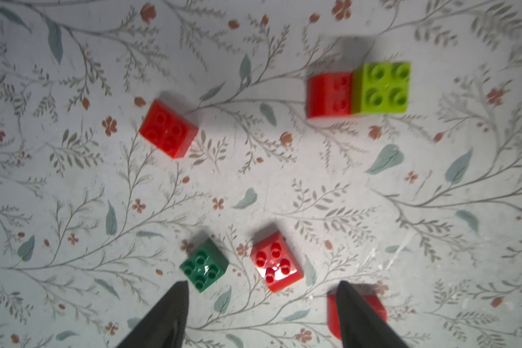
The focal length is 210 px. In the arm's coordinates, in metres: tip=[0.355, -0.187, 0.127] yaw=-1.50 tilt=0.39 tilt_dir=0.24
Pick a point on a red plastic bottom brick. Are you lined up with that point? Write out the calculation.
Red plastic bottom brick: pixel (329, 95)
Spot straight below the gripper: (267, 215)
Offset right in the image ≈ 0.050 m
Offset up in the image ≈ 0.100 m
Image right, in the arm's axes = (cos(yaw), sin(yaw)) = (cos(-1.50), sin(-1.50)) = (0.071, -0.997)
Image up, in the arm's axes = (-sin(yaw), cos(yaw)) = (0.997, 0.071)
Move = offset right × image right + offset up × image up = 0.050 × (0.071, -0.997) + 0.100 × (0.997, 0.071) = (0.103, -0.043) m
Goal = tip + move = (0.355, -0.187) + (0.103, -0.043) = (0.458, -0.230) m
Length of the move = √(0.103² + (-0.043)²) = 0.112 m
Lined up (within 0.02 m)? 0.112 ≥ 0.02, so no
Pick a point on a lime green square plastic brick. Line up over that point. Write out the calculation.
Lime green square plastic brick: pixel (382, 88)
Spot straight below the gripper: (267, 215)
Offset right in the image ≈ 0.081 m
Offset up in the image ≈ 0.099 m
Image right, in the arm's axes = (cos(yaw), sin(yaw)) = (cos(-1.50), sin(-1.50)) = (0.071, -0.997)
Image up, in the arm's axes = (-sin(yaw), cos(yaw)) = (0.997, 0.071)
Move = offset right × image right + offset up × image up = 0.081 × (0.071, -0.997) + 0.099 × (0.997, 0.071) = (0.104, -0.074) m
Goal = tip + move = (0.355, -0.187) + (0.104, -0.074) = (0.459, -0.261) m
Length of the move = √(0.104² + (-0.074)²) = 0.128 m
Already lined up (within 0.02 m)? 0.128 ≥ 0.02, so no
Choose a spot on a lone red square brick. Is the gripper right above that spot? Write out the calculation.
Lone red square brick: pixel (169, 129)
Spot straight below the gripper: (267, 215)
Offset right in the image ≈ -0.084 m
Offset up in the image ≈ 0.077 m
Image right, in the arm's axes = (cos(yaw), sin(yaw)) = (cos(-1.50), sin(-1.50)) = (0.071, -0.997)
Image up, in the arm's axes = (-sin(yaw), cos(yaw)) = (0.997, 0.071)
Move = offset right × image right + offset up × image up = -0.084 × (0.071, -0.997) + 0.077 × (0.997, 0.071) = (0.071, 0.089) m
Goal = tip + move = (0.355, -0.187) + (0.071, 0.089) = (0.426, -0.098) m
Length of the move = √(0.071² + 0.089²) = 0.114 m
Lined up (within 0.02 m)? 0.114 ≥ 0.02, so no
